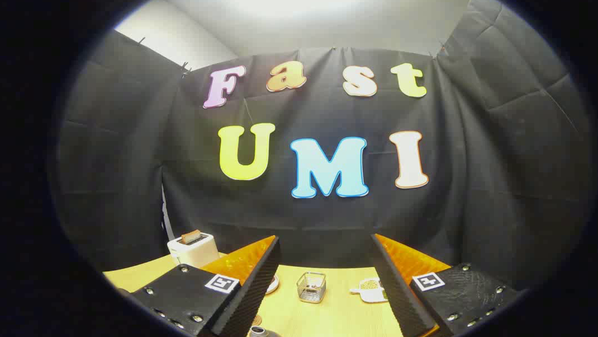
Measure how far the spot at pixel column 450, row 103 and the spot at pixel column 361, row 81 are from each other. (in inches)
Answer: Around 19.2 inches.
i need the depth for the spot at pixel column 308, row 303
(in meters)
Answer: I'd estimate 0.401 meters.
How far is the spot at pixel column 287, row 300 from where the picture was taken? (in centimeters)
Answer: Its depth is about 41.7 centimeters.
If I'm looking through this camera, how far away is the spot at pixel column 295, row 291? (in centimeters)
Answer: Close to 47.2 centimeters.
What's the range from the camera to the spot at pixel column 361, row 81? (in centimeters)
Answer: I'd say 79.6 centimeters.
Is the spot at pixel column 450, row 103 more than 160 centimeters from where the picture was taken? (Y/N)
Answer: N
